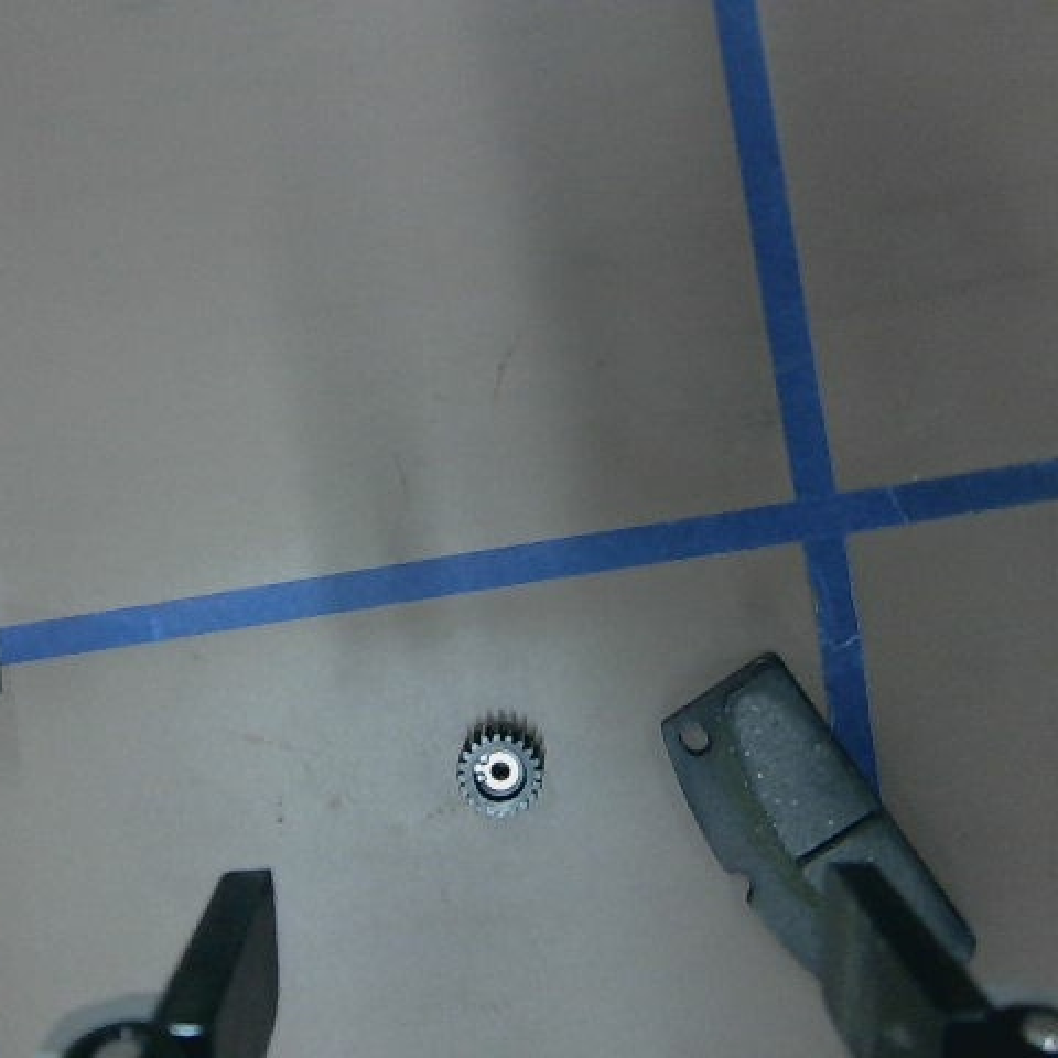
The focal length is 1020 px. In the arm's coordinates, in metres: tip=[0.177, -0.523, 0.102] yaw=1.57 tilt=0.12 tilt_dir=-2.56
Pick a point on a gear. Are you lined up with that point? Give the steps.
Gear: at (499, 761)
Spot straight below the gripper: (544, 757)
Gap right in the image ~ -0.011 m
Gap up in the image ~ 0.000 m
Image right, in the arm's axes = (cos(yaw), sin(yaw)) = (cos(1.57), sin(1.57)) = (0.001, 1.000)
Image up, in the arm's axes = (-sin(yaw), cos(yaw)) = (-1.000, 0.001)
Move = gap right * image right + gap up * image up = -0.011 * (0.001, 1.000) + 0.000 * (-1.000, 0.001) = (0.000, -0.011) m
New position = tip + move = (0.177, -0.523) + (0.000, -0.011) = (0.177, -0.534) m
Length of the move = sqrt(0.000**2 + (-0.011)**2) = 0.011 m
Lined up (within 0.02 m)? 0.011 < 0.02, so yes
